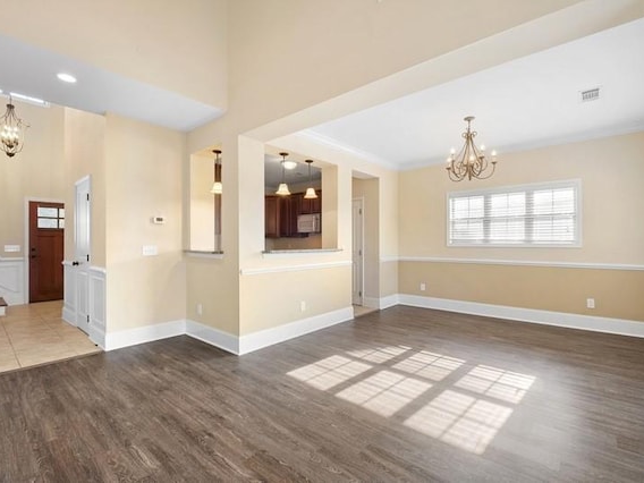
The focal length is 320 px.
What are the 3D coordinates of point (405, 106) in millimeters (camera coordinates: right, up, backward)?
(971, 1572, -3658)

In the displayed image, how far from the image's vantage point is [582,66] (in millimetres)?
2798

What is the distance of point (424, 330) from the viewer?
180 inches

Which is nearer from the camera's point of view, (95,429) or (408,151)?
(95,429)

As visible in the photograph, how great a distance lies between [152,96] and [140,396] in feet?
9.53

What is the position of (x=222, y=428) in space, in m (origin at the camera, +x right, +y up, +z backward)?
(-0.68, -1.29, -2.21)

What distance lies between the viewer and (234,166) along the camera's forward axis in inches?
148

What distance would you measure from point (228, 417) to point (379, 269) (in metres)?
4.19

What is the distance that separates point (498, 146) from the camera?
5.26 metres

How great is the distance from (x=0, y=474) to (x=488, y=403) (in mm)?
3169

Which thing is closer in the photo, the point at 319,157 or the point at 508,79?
the point at 508,79

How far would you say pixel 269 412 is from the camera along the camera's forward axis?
241 cm

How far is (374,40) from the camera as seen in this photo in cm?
234

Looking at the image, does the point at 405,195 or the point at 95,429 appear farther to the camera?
the point at 405,195

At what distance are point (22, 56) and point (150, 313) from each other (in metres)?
2.89

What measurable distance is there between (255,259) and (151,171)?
1.82 meters

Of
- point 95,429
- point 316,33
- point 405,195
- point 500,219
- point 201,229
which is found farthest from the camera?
point 405,195

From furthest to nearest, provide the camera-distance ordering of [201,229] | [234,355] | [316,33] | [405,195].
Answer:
[405,195]
[201,229]
[234,355]
[316,33]

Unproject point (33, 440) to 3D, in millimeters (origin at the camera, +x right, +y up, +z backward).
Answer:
(-1869, -1291, -2117)

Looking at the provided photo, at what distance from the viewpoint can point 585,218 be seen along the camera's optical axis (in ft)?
15.0

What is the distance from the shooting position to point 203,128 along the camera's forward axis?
4200 mm

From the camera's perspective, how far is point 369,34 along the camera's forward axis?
2387 mm

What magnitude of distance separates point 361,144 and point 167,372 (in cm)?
408
